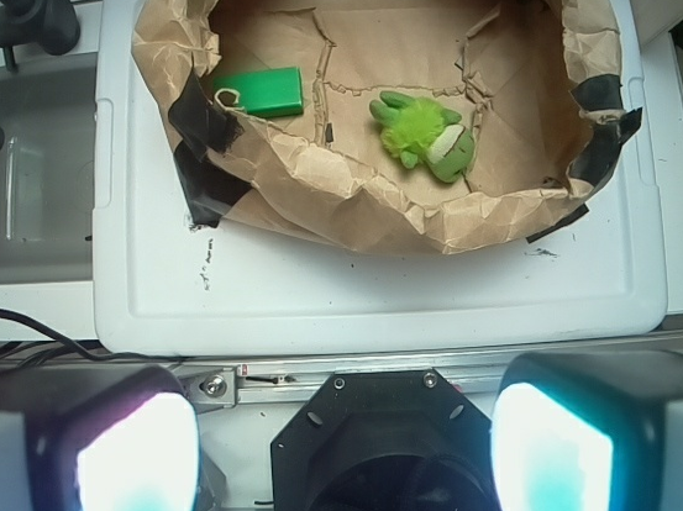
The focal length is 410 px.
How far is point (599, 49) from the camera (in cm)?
19.4
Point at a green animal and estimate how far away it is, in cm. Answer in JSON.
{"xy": [424, 132], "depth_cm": 27.3}
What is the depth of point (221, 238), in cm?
30.5
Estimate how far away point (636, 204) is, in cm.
30.4
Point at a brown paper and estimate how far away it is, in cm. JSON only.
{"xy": [416, 19], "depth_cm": 30.4}
